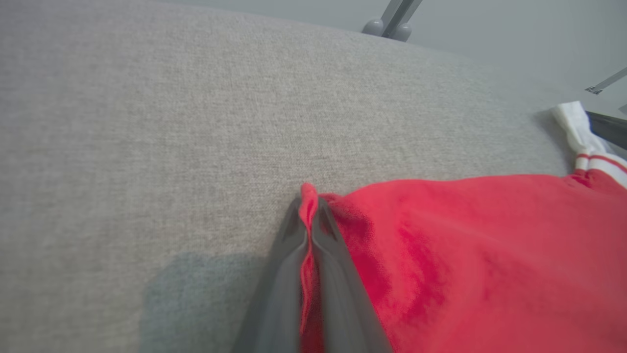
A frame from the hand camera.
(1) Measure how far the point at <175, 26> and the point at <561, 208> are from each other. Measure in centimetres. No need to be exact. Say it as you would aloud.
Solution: Twenty-four centimetres
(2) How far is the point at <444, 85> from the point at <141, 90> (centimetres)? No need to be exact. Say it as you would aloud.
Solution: Twenty-one centimetres
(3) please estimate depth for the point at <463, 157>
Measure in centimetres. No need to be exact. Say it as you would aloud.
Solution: Fifteen centimetres
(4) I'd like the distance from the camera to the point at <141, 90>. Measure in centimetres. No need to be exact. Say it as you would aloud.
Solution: Ten centimetres
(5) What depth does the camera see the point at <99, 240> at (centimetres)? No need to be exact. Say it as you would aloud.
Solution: Seven centimetres
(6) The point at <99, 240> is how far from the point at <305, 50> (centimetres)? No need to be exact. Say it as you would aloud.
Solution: Fourteen centimetres
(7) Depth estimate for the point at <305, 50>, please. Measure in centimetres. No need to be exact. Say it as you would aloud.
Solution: Fifteen centimetres
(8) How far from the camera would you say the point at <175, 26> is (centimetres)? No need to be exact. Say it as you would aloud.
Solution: Twelve centimetres
